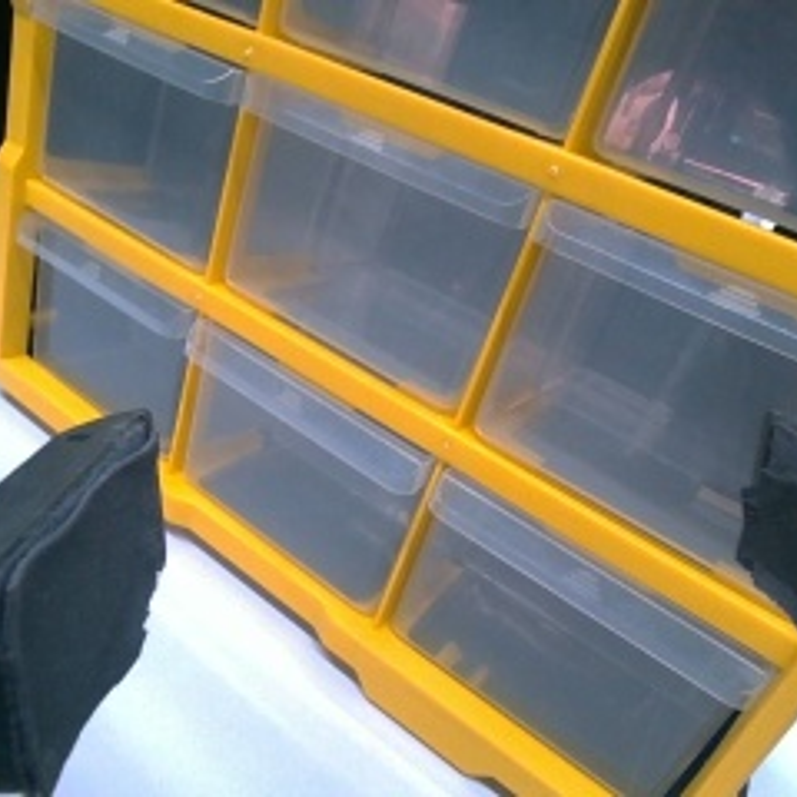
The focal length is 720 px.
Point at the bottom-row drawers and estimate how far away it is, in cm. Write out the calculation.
Pixel: (579, 625)
Endpoints: (420, 561), (712, 739)
Span in pixels = sqrt((712 - 420)^2 + (739 - 561)^2) = 342 px
Real span ≈ 11.0 cm
Distance = focal length * real span / span in pixels = 720 * 11.0 / 342 = 23.2 cm
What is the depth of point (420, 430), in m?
0.251
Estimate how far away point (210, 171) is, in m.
0.280
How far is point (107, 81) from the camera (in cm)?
29.7
